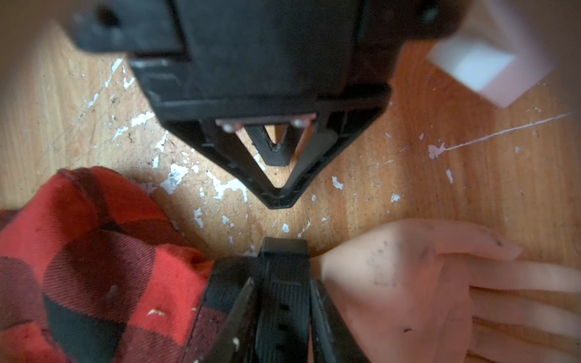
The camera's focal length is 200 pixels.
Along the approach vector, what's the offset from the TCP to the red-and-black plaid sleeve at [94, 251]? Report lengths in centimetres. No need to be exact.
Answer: 2
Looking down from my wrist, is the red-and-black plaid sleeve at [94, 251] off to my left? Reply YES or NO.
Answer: YES
